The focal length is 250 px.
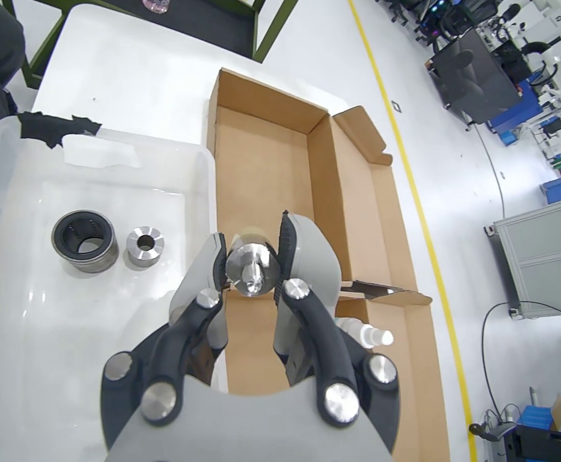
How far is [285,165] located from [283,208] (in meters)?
0.09

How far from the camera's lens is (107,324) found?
257 mm

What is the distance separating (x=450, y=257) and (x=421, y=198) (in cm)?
51.4

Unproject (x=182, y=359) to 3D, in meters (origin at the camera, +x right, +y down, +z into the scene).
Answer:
(-0.028, 0.037, 0.066)

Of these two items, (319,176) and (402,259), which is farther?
(402,259)

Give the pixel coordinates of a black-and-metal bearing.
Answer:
(84, 239)

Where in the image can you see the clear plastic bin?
[96, 144]

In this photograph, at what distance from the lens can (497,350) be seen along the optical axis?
1.97 meters

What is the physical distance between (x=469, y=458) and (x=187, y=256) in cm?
226.0

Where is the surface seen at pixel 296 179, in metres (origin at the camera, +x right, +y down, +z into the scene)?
(0.026, -0.095, 0.460)

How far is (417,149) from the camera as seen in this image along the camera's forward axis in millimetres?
2191

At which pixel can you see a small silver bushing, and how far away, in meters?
[145,246], 0.269 meters

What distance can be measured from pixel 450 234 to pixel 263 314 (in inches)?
87.23

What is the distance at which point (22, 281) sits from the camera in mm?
227

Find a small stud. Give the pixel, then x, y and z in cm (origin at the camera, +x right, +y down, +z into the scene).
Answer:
(248,272), at (-1.5, 1.8, 10.6)

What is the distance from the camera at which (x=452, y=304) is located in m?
1.77

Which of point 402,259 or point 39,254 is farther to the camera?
point 402,259

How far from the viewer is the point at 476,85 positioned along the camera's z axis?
2.76 m

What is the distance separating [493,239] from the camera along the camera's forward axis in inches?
101.68

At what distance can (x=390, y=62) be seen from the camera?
8.351 ft

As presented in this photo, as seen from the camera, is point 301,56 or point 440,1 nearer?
point 301,56
